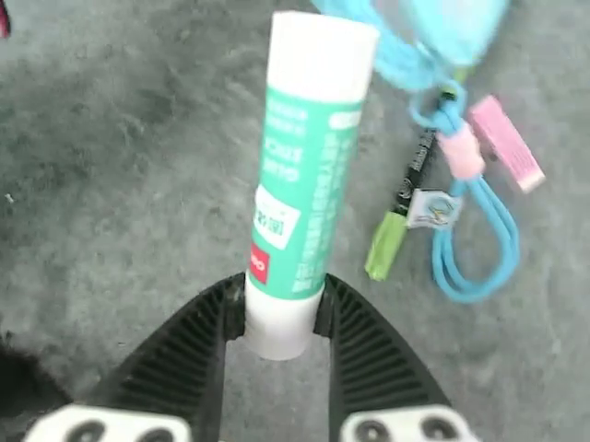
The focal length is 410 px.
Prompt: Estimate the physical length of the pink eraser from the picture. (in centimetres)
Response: 6.0 centimetres

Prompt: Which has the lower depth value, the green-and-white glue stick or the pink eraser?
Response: the green-and-white glue stick

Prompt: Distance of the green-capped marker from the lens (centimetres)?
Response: 24.4 centimetres

